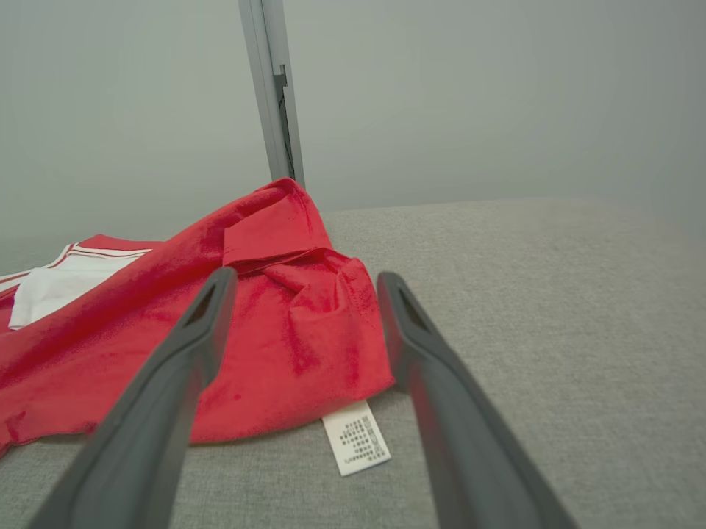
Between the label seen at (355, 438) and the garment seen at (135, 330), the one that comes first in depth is the label.
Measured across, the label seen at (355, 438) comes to 2.5 cm.
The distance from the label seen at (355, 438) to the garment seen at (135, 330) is 16.7 cm.
